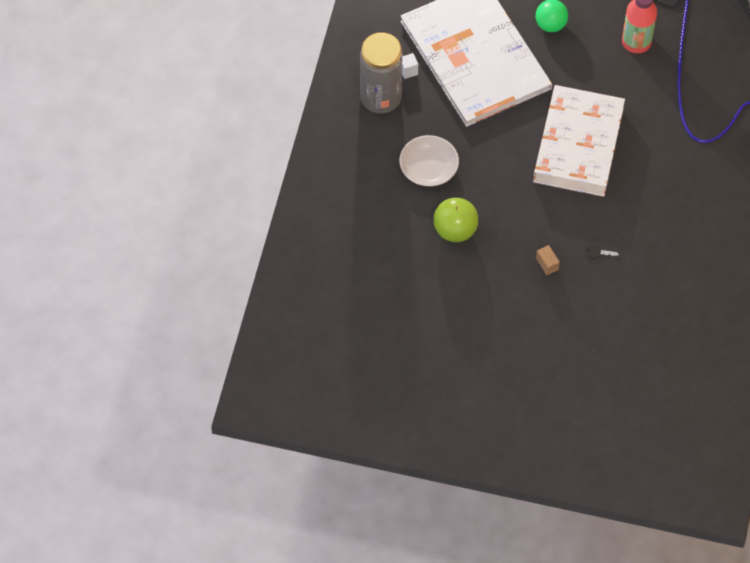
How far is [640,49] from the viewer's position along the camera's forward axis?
4.187 meters

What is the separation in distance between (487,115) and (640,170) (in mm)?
280

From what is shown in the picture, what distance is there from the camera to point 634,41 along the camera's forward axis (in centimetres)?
416.7

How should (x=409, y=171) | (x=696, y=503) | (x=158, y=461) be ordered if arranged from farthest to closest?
(x=158, y=461) > (x=409, y=171) > (x=696, y=503)

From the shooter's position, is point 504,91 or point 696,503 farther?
point 504,91

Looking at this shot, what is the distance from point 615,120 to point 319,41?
1.142m

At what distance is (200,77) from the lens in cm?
503.0

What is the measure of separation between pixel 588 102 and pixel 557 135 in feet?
0.285

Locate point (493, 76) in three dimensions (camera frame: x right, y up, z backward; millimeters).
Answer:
(205, 356, -4150)

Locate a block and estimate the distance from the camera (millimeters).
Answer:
(548, 259), 3968 millimeters

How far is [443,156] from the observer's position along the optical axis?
4088 millimetres

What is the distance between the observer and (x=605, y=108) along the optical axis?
410.1 centimetres

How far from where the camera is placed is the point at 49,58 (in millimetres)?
5051

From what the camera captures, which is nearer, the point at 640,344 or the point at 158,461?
the point at 640,344

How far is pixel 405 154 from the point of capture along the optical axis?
4.081 m

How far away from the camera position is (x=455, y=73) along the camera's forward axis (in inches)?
163.51

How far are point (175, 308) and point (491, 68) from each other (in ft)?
3.137

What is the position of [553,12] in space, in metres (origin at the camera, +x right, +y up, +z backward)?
(0.311, 0.469, -4.170)
